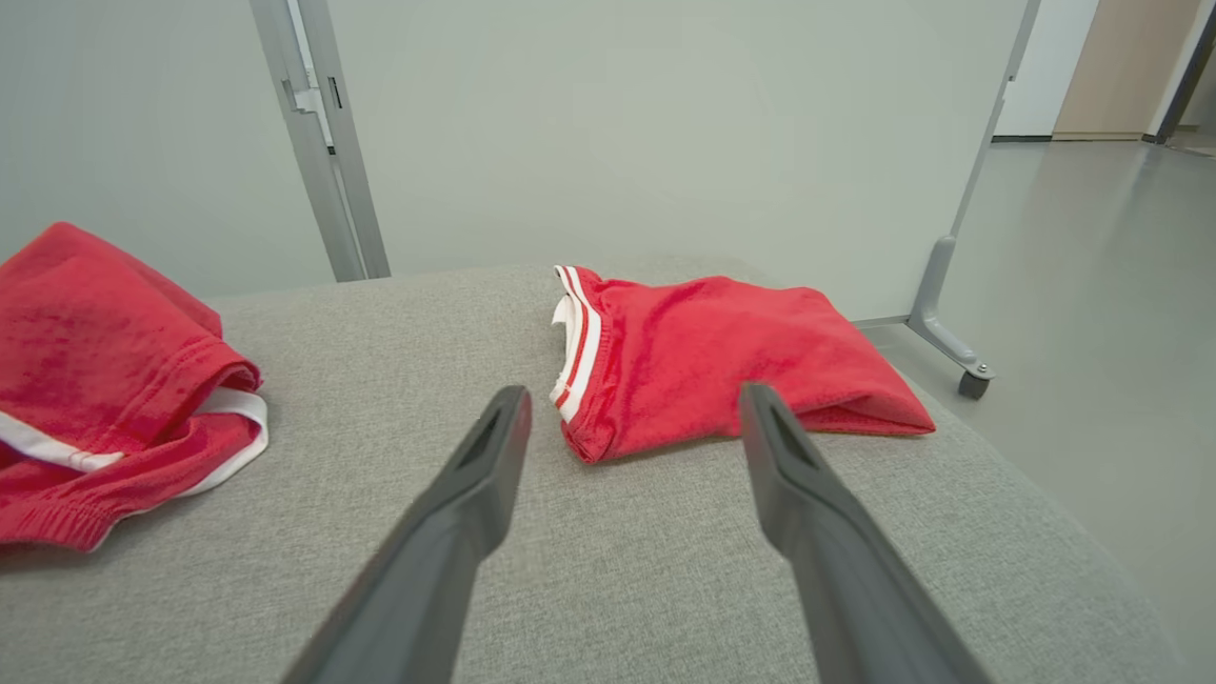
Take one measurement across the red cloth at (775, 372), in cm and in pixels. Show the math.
Actual size ≈ 19.5 cm
Opposite edges: (566, 364), (900, 377)
Size in the image = √((900 − 566)² + (377 − 364)²) = 334 px
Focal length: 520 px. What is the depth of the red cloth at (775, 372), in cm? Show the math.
Distance = focal length × actual size / size in the image = 520 × 19.5 / 334 = 30.4 cm
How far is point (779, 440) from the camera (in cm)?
8.8
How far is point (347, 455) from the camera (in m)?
0.260
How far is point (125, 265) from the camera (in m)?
0.244
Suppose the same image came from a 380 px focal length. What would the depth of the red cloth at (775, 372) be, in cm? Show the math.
Distance = focal length × actual size / size in the image = 380 × 19.5 / 334 = 22.2 cm
